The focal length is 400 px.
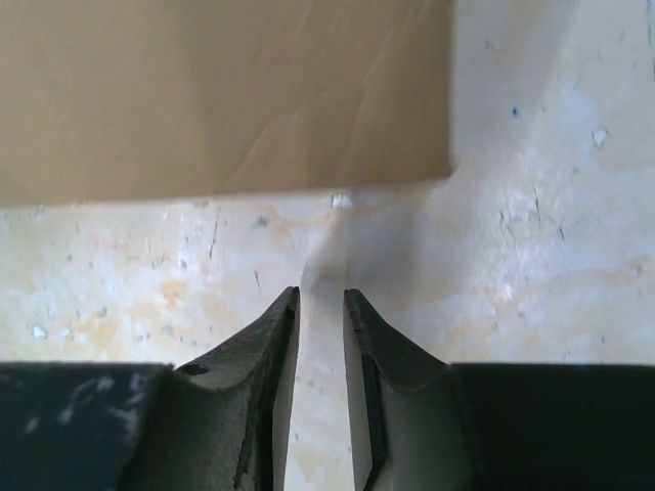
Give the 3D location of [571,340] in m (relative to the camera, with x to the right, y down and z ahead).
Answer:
(0.087, 0.033, 0.141)

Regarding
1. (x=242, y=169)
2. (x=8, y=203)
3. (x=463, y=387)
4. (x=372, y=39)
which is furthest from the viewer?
(x=8, y=203)

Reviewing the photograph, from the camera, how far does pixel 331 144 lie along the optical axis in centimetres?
14.2

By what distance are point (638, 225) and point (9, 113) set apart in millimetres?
243

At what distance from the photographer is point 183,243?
0.545ft

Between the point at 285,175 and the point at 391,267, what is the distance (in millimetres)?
52

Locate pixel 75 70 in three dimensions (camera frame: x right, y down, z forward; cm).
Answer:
(-9.9, -7.0, 15.6)

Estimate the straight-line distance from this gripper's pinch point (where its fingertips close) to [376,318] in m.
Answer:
0.041

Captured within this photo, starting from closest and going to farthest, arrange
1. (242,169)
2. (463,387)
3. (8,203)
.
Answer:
(463,387) < (242,169) < (8,203)

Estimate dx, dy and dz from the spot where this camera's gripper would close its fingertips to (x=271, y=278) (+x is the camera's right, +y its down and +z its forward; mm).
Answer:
(-19, -8, 12)

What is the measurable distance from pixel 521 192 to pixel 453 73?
0.045m

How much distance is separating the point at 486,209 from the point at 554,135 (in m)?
0.030

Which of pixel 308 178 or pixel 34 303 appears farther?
pixel 34 303

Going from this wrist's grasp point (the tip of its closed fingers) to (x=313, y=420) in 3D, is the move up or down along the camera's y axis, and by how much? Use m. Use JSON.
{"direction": "down", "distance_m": 0.056}

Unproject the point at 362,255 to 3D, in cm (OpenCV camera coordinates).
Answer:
(1.3, 0.2, 15.0)

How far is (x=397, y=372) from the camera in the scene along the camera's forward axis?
7.4cm

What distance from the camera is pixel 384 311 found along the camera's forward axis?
0.154 metres

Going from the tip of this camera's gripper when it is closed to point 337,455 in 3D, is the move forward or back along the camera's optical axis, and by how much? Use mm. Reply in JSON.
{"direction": "forward", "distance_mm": 29}

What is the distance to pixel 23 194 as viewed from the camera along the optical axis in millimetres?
178

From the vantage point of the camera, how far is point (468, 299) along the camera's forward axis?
0.478 ft

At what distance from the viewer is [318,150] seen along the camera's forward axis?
143 millimetres

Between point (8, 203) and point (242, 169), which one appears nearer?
point (242, 169)

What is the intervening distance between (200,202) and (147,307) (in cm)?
5.7

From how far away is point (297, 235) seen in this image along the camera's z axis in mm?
154

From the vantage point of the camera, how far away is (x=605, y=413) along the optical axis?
3.1 cm

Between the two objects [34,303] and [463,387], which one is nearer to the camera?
[463,387]

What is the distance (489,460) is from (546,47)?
12.9 cm
